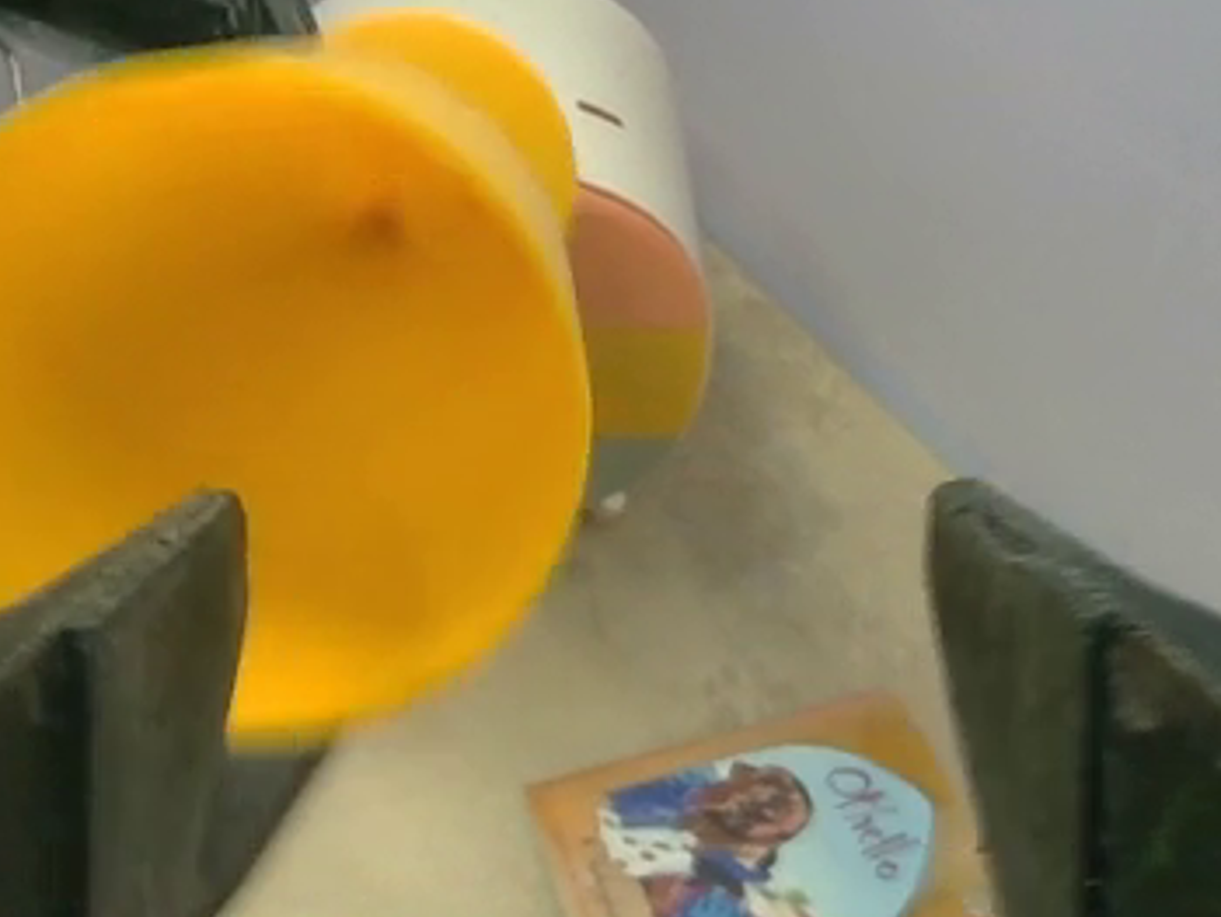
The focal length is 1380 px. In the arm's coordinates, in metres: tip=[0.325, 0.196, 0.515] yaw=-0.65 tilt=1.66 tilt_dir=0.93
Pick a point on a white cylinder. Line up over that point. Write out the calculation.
White cylinder: at (636, 245)
Going straight down, the gripper lands: below the image
Error right in the image: about 0.041 m
Error up in the image: about 0.353 m
Image right, in the arm's axes = (cos(yaw), sin(yaw)) = (cos(-0.65), sin(-0.65)) = (0.796, -0.605)
Image up, in the arm's axes = (-sin(yaw), cos(yaw)) = (0.605, 0.796)
Move = error right * image right + error up * image up = 0.041 * (0.796, -0.605) + 0.353 * (0.605, 0.796) = (0.246, 0.256) m
New position = tip + move = (0.325, 0.196) + (0.246, 0.256) = (0.571, 0.452) m
Distance to move = sqrt(0.246^2 + 0.256^2) = 0.355 m
Lined up before the move (within 0.02 m)? 0.355 >= 0.02, so no
